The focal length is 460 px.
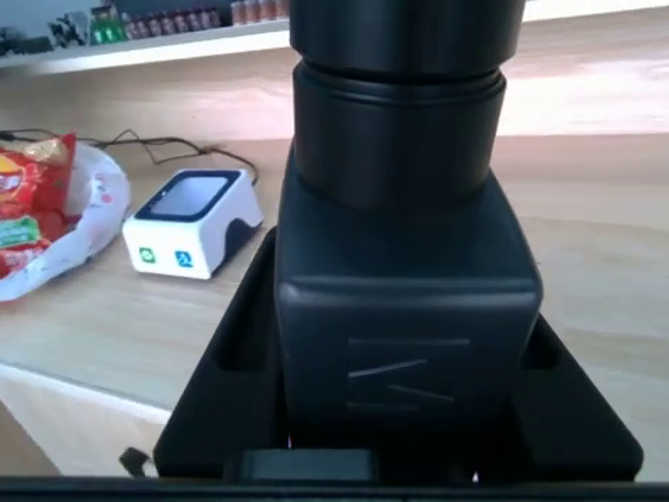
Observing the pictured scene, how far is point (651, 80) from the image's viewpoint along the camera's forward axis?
532 mm

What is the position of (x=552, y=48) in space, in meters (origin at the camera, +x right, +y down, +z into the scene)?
(0.265, -0.246, 0.549)

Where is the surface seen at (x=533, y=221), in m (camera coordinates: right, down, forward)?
(0.196, -0.029, 0.447)

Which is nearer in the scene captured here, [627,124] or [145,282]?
[145,282]

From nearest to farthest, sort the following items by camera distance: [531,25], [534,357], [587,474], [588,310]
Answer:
[587,474], [534,357], [588,310], [531,25]

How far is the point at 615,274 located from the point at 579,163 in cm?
20.4

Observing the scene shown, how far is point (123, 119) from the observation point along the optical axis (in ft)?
2.900

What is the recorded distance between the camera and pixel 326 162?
0.071 m

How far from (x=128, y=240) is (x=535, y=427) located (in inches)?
18.24

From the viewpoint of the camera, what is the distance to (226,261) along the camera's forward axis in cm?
48.2

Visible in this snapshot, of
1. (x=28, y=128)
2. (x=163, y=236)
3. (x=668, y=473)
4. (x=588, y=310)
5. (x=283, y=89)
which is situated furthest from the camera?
(x=28, y=128)

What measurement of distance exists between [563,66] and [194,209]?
471 millimetres

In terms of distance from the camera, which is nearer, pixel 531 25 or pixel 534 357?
pixel 534 357

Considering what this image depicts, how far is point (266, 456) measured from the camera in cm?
6.4

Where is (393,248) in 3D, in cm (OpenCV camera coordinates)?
(0.9, 0.0, 6.7)

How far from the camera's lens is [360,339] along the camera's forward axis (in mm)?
66

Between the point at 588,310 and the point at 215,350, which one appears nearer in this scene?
the point at 215,350

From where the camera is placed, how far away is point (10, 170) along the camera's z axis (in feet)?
1.828

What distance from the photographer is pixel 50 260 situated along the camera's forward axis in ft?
1.541

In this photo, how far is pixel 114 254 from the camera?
0.534 metres

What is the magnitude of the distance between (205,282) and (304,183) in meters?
0.403

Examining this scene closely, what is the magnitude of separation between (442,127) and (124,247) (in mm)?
545

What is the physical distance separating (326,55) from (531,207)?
0.456 m
